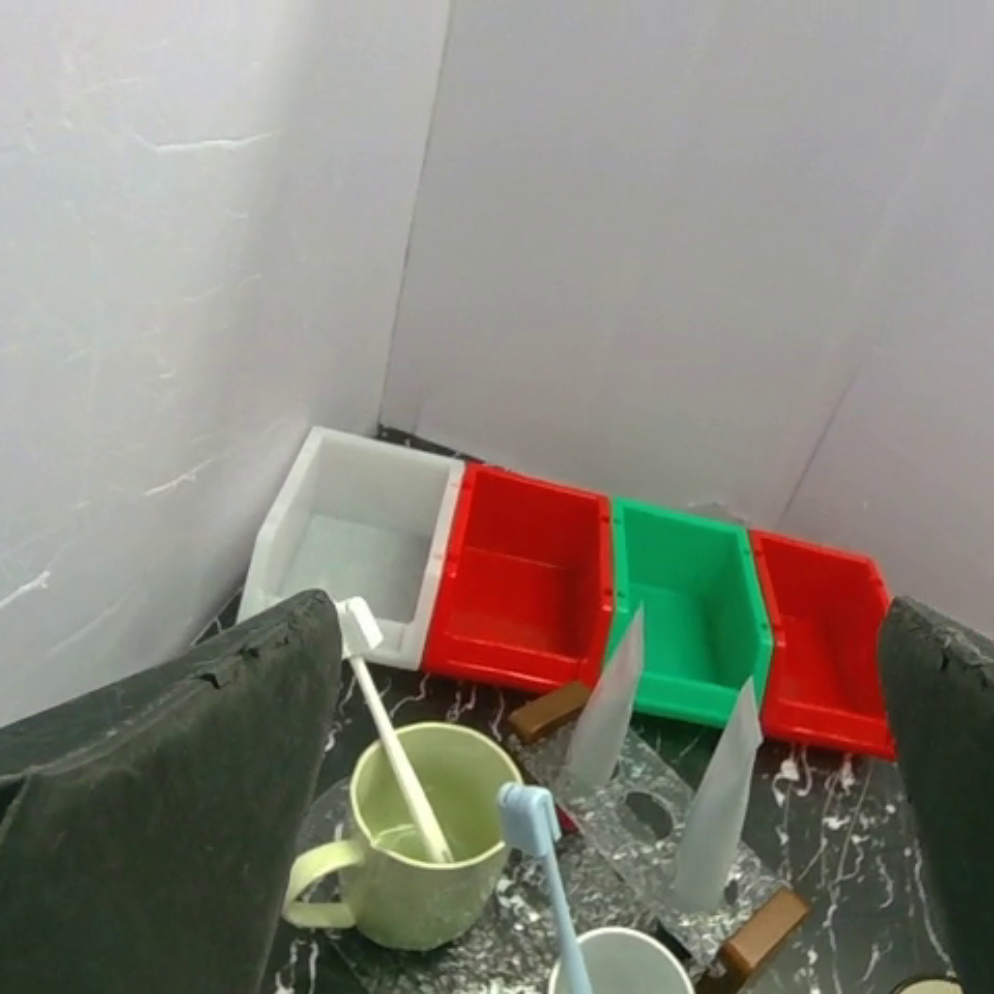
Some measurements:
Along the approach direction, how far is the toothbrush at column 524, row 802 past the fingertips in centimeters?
approx. 6 cm
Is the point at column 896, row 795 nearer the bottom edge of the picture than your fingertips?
yes
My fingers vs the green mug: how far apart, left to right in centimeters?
left by 10 cm
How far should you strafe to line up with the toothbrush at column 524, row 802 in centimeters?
left by 4 cm
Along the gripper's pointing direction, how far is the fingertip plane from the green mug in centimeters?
approx. 5 cm
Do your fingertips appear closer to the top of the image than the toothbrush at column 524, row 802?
yes
